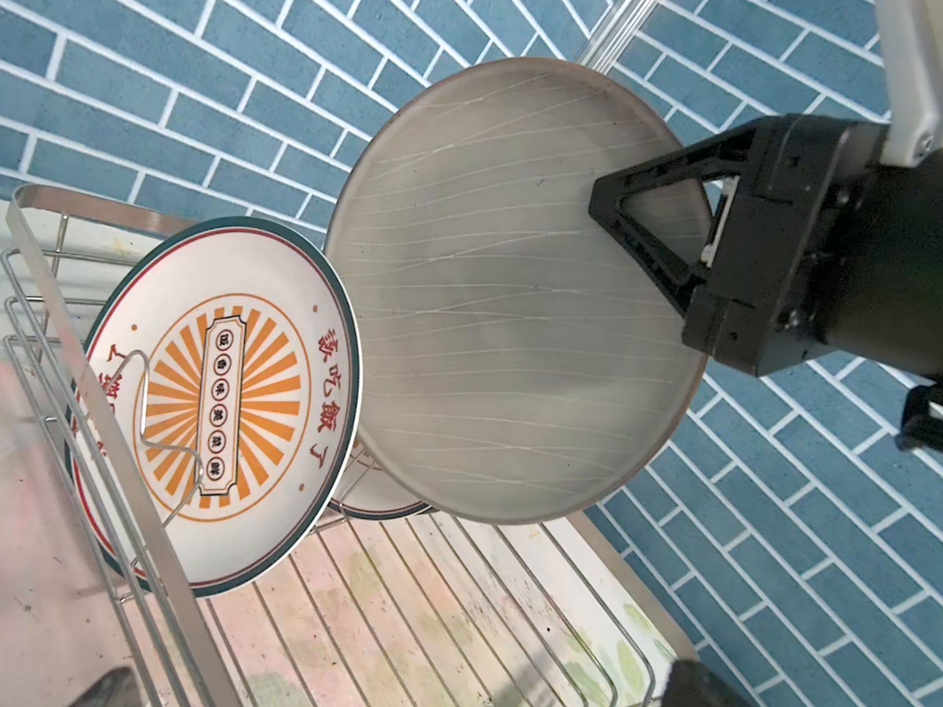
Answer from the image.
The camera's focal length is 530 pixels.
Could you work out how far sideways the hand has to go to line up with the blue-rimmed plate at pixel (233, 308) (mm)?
left: 87
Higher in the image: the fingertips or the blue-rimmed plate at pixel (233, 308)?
the blue-rimmed plate at pixel (233, 308)
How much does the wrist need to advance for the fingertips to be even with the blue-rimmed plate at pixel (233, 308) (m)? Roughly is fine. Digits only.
0.21
